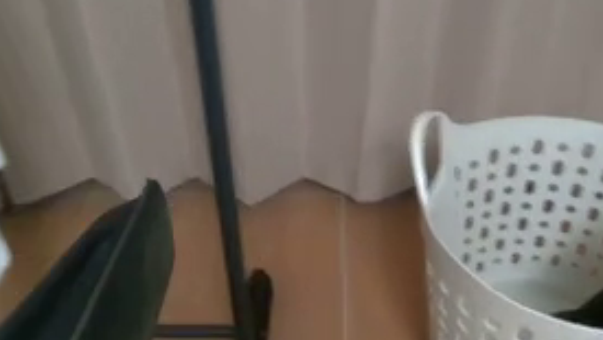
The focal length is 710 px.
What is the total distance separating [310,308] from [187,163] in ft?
1.181

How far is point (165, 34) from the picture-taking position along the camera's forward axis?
114.4 cm

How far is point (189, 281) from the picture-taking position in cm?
116.4

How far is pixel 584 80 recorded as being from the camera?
1.132 meters

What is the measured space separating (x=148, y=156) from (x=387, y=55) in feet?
1.419

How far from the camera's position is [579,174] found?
98.5 centimetres

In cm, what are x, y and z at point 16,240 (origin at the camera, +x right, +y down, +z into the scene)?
(-46.5, 12.0, 124.5)

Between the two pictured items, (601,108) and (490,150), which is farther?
(601,108)

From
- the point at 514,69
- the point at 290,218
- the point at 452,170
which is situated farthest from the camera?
the point at 290,218

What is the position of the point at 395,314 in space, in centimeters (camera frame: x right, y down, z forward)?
(15.1, 22.7, 110.6)

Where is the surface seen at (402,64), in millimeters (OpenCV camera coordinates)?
(160, -160, 1121)

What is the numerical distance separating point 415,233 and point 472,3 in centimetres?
40.5

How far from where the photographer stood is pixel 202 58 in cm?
67.1

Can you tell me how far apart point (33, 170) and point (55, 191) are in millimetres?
68

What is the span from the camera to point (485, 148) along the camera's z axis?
942 millimetres

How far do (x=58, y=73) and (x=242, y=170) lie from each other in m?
0.315

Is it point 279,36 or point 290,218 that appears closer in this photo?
point 279,36

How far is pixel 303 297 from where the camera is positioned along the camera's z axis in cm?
114.2

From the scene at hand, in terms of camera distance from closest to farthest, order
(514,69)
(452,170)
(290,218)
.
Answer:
(452,170), (514,69), (290,218)

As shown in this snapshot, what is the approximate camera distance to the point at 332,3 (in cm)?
109.2

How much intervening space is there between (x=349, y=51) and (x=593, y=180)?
40.8 centimetres

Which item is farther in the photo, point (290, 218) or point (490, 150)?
point (290, 218)

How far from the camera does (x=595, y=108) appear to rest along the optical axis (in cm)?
116.6
